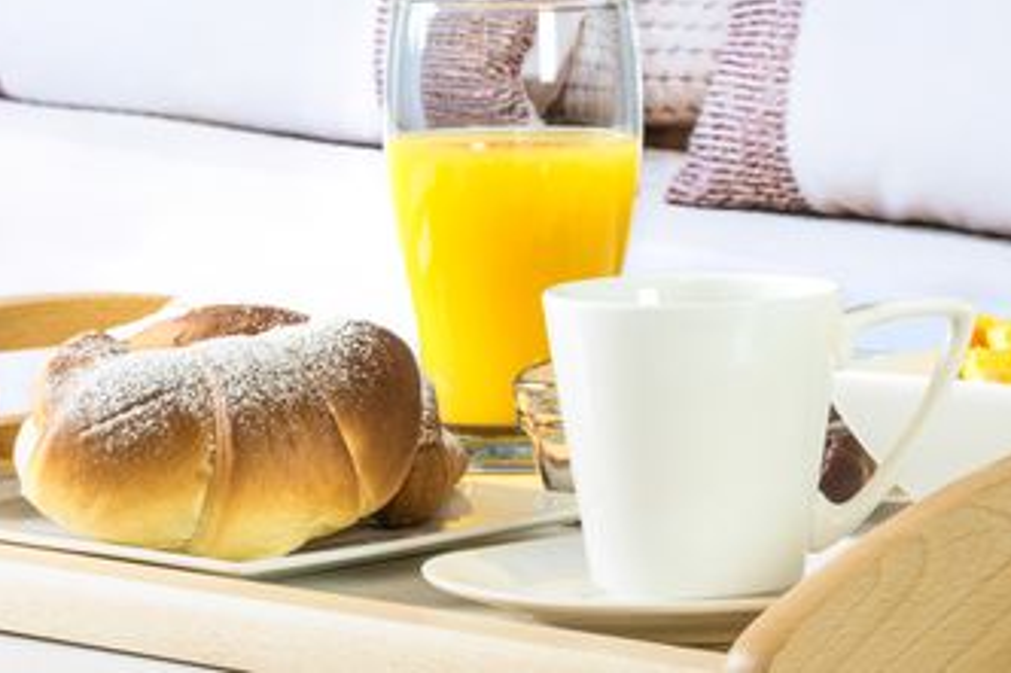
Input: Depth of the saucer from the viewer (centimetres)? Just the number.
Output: 116
